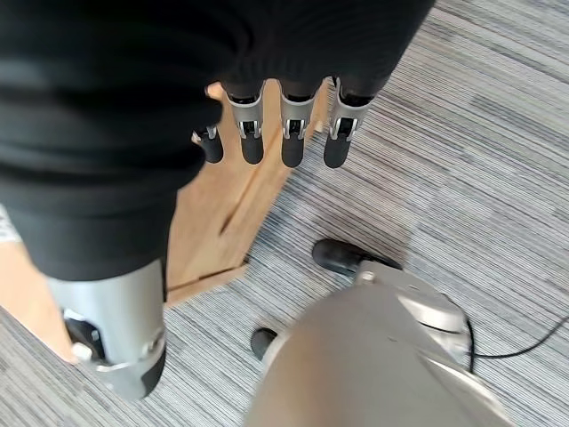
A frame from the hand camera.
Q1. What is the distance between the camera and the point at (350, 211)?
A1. 0.591 m from the camera.

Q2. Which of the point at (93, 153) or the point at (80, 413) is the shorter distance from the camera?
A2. Looks like the point at (93, 153).

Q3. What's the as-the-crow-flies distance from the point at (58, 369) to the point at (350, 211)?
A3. My estimate is 0.839 m.

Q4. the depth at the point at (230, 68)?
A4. 0.071 m or so.

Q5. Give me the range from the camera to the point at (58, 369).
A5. 0.721 m from the camera.

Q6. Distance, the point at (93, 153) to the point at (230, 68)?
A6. About 0.040 m apart.

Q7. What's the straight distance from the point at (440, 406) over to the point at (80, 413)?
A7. 0.878 m or so.

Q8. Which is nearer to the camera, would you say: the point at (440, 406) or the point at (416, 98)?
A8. That's the point at (440, 406).

